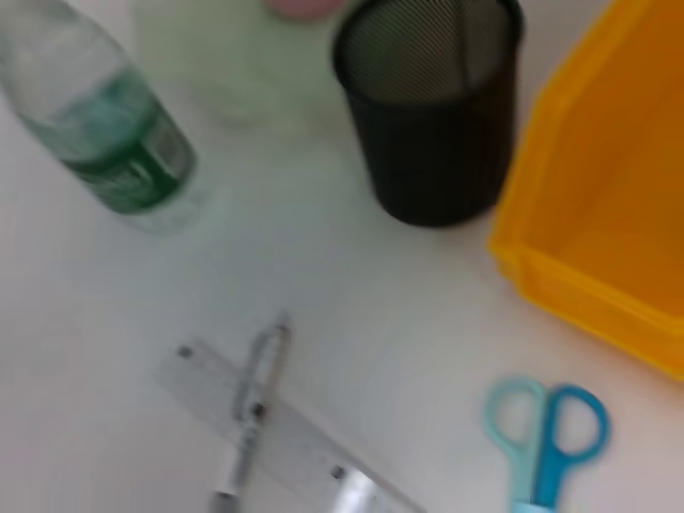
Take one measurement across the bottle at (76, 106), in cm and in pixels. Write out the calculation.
Physical span ≈ 5.8 cm
Edges: (40, 141), (128, 57)
Span in pixels = sqrt((128 - 40)^2 + (141 - 57)^2) = 122 px
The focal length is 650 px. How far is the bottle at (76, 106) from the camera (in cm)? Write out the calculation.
Distance from the camera = focal length * physical span / span in pixels = 650 * 5.8 / 122 = 30.9 cm
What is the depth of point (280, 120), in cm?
40.9
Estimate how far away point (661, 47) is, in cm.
29.1
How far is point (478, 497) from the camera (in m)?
0.281
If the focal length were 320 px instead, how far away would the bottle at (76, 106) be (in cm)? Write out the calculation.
Distance from the camera = focal length * physical span / span in pixels = 320 * 5.8 / 122 = 15.2 cm
